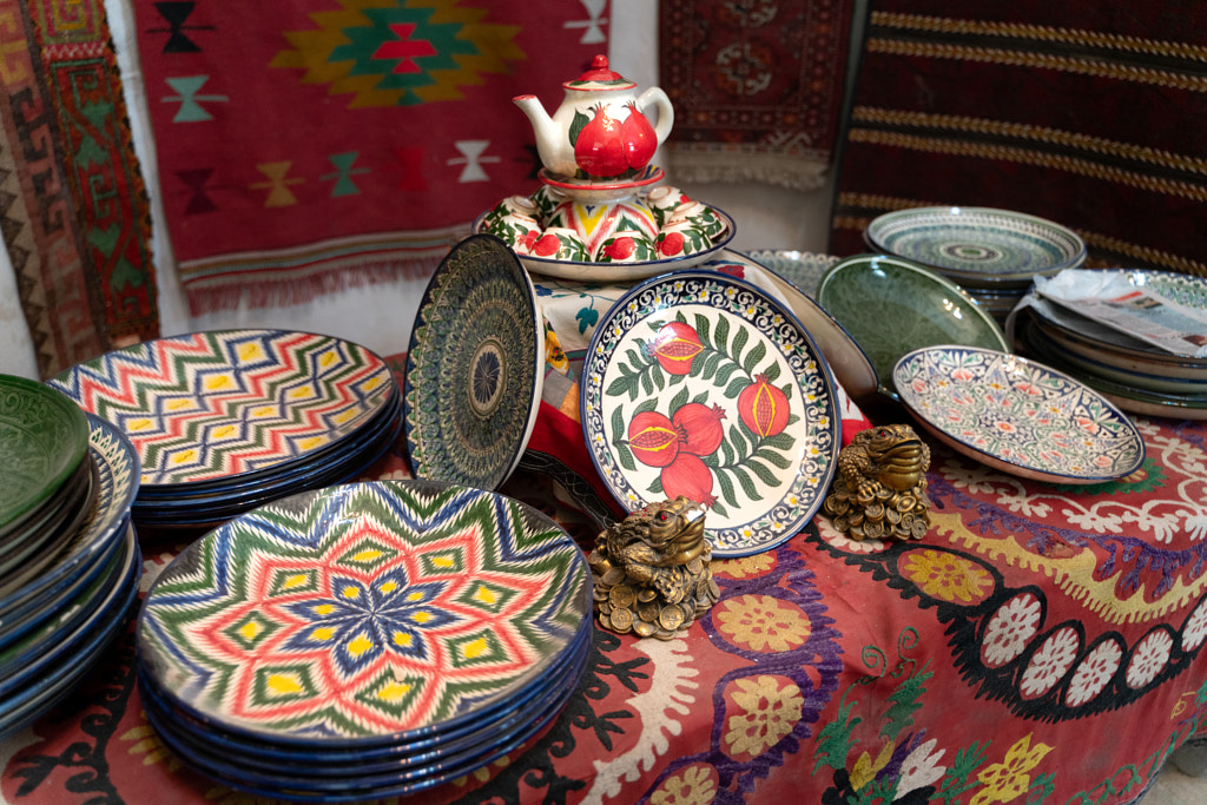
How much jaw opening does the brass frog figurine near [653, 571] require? 105 mm
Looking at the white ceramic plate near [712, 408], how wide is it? 256 mm
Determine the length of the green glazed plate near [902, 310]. 215 mm
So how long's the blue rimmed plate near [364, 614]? 333 mm
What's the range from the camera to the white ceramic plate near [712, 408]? 1066 mm
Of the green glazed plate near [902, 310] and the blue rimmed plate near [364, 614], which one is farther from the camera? the green glazed plate
